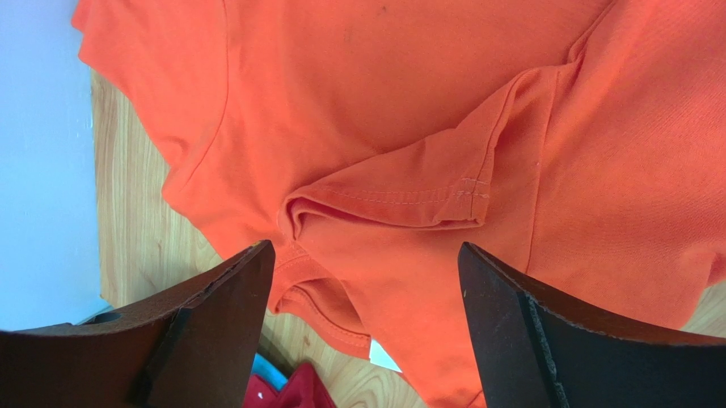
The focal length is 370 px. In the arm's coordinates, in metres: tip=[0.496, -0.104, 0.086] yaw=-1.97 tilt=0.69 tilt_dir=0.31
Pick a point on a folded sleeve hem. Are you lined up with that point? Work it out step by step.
Folded sleeve hem: at (400, 200)
Going straight down, the gripper lands at: (410, 216)
Error right in the picture ≈ -0.009 m
Error up in the picture ≈ 0.005 m
Picture right, in the arm's axes = (cos(yaw), sin(yaw)) = (cos(-1.97), sin(-1.97)) = (-0.389, -0.921)
Picture up, in the arm's axes = (-sin(yaw), cos(yaw)) = (0.921, -0.389)
Move = error right · picture right + error up · picture up = -0.009 · (-0.389, -0.921) + 0.005 · (0.921, -0.389) = (0.008, 0.006) m
Target = tip + move = (0.496, -0.104) + (0.008, 0.006) = (0.504, -0.098) m
Distance to move = √(0.008² + 0.006²) = 0.010 m
Lined up (within 0.02 m)? 0.010 < 0.02, so yes
